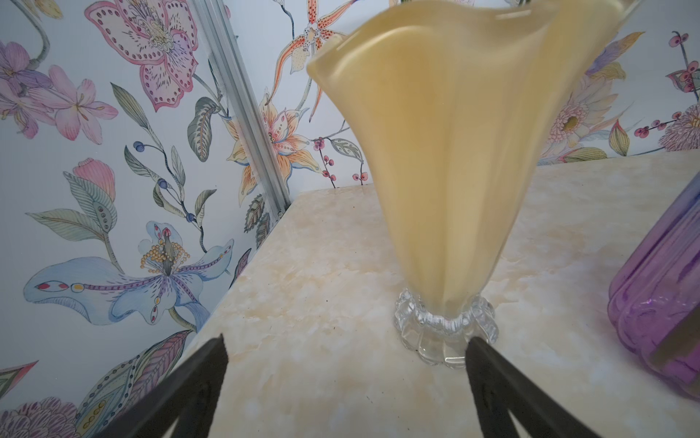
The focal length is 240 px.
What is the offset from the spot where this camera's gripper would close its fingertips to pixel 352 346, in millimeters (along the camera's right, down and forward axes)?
(6, 69, 140)

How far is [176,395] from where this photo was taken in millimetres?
69

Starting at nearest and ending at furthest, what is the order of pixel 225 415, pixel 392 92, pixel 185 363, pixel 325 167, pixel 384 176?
pixel 185 363, pixel 392 92, pixel 384 176, pixel 225 415, pixel 325 167

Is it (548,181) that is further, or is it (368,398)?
(548,181)

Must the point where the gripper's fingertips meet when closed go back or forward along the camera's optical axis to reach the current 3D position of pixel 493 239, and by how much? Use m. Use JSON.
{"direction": "forward", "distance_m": 0.053}

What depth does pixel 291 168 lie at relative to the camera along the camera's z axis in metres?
0.542

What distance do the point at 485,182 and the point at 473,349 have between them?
72mm

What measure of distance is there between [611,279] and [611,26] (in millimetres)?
242

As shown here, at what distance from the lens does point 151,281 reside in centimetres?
30.3

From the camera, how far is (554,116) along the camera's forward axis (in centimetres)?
11.5

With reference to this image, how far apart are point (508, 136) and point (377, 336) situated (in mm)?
198

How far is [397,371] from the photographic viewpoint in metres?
0.209

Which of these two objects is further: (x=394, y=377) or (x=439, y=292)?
(x=394, y=377)

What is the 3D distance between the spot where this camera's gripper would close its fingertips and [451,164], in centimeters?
8.9

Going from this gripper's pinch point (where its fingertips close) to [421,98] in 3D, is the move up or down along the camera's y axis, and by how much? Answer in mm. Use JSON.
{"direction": "up", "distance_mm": 94}

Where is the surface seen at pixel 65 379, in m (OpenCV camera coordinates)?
(-0.266, 0.147, 0.231)

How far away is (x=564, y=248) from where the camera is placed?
27.5 cm

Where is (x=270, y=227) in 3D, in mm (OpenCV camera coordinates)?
(-169, 28, 545)

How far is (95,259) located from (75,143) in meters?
0.110

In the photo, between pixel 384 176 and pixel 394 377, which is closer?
pixel 384 176

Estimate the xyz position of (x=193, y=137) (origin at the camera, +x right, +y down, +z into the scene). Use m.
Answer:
(-0.235, -0.109, 0.376)

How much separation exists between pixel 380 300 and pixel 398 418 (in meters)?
0.104

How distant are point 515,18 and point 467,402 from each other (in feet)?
0.716

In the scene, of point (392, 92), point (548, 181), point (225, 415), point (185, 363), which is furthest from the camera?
point (548, 181)

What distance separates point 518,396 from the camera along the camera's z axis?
0.223 feet

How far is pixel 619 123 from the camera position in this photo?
39.1 centimetres

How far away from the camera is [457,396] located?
0.185 m
